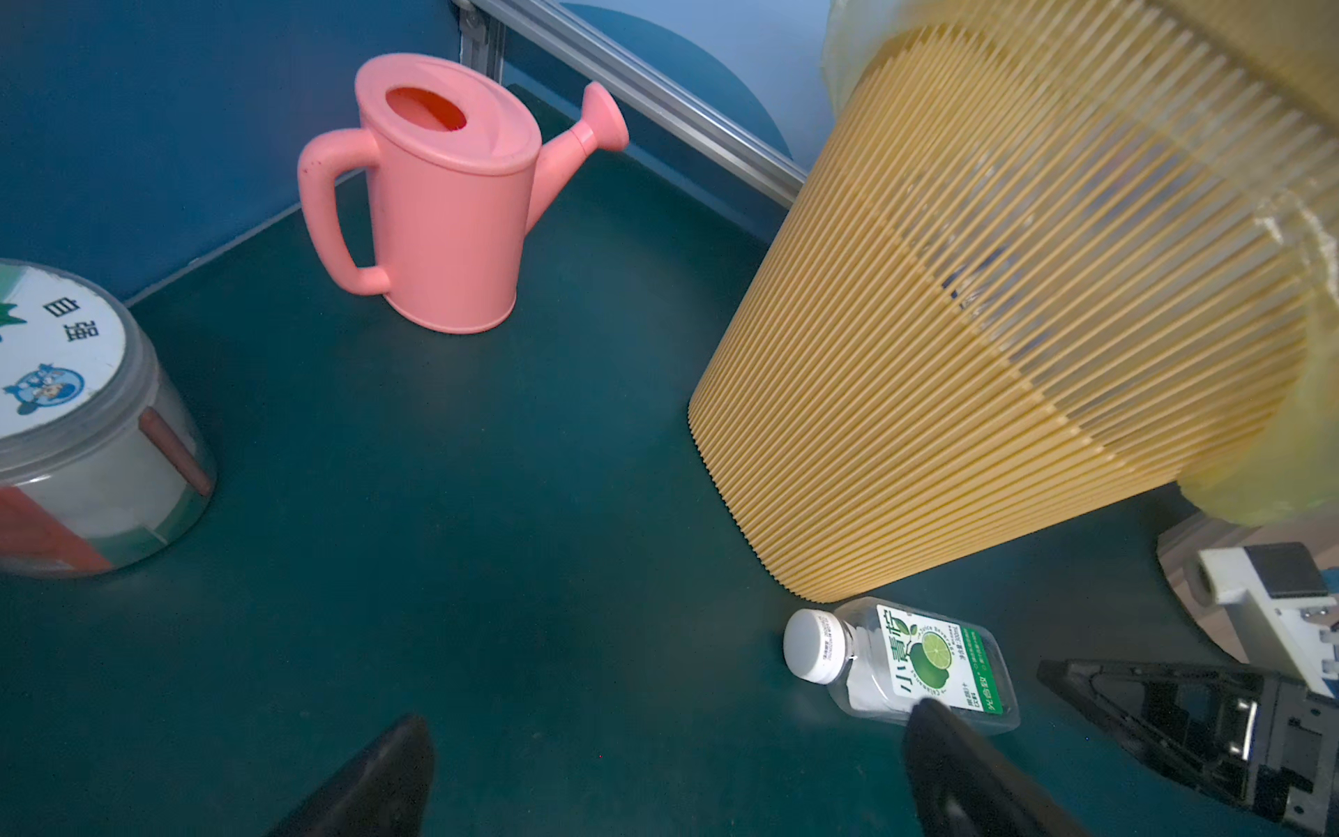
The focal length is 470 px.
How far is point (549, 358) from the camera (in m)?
0.348
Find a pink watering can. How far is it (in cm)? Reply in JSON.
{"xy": [467, 181], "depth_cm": 25.2}
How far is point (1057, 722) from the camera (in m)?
0.371
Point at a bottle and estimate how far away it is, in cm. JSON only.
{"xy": [890, 655], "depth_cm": 28.3}
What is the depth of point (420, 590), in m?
0.242
